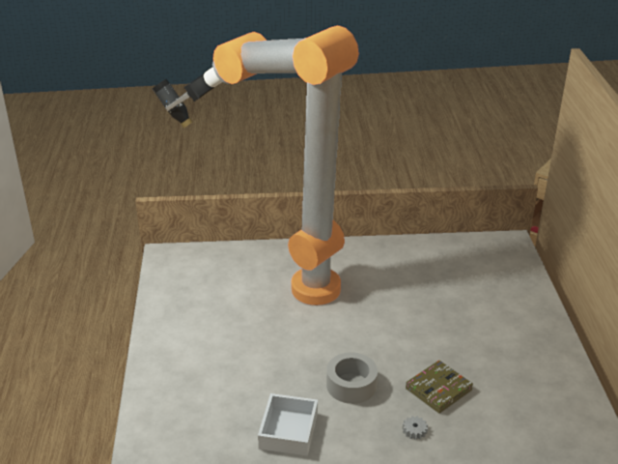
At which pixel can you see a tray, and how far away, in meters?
[288,424], 1.828 meters

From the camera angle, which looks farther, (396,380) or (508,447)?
(396,380)

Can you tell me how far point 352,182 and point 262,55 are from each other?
1977 mm

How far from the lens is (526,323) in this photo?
82.87 inches

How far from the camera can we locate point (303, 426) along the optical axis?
182.4 cm

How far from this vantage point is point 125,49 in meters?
4.601

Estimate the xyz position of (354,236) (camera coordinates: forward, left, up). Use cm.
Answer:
(240.8, -12.7, -1.2)

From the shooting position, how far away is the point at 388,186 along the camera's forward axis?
3879 mm

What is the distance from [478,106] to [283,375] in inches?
114.83

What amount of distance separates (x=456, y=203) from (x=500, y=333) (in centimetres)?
44.0

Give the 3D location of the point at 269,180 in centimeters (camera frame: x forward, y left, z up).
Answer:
(391.8, 17.7, 23.3)

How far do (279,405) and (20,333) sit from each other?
1525mm

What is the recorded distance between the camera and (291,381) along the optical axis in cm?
193.9

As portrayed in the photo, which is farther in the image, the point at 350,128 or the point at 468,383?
the point at 350,128

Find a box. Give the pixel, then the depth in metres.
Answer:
(438, 386), 1.896 metres

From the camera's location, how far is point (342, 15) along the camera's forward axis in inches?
183.54

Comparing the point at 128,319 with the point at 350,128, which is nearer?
the point at 128,319

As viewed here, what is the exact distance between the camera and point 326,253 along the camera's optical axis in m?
2.088

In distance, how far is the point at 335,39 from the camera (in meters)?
1.799
